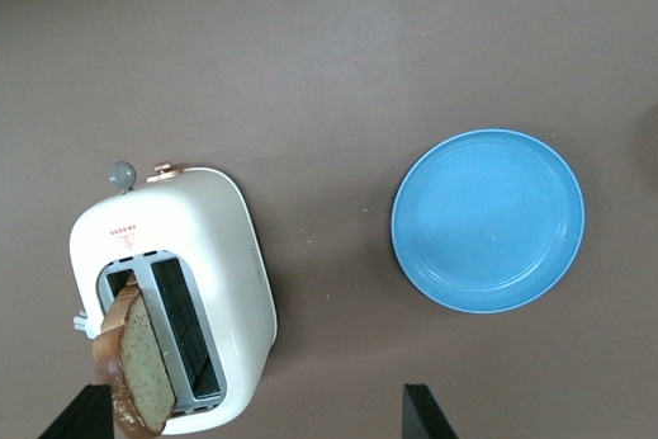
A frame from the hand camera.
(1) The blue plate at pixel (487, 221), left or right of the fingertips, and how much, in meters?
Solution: 0.224 m to the right
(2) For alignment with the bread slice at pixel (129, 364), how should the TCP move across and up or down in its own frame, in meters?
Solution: 0.111 m to the left; 0.072 m down
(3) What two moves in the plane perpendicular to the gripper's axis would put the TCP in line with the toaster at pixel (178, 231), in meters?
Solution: 0.083 m to the left; 0.022 m up
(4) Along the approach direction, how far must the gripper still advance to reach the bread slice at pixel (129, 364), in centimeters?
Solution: 19.7 cm
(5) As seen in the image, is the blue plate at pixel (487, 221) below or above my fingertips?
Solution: above
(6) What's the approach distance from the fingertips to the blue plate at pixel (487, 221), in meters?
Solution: 0.373 m
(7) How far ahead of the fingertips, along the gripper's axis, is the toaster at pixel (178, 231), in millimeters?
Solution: 244 mm
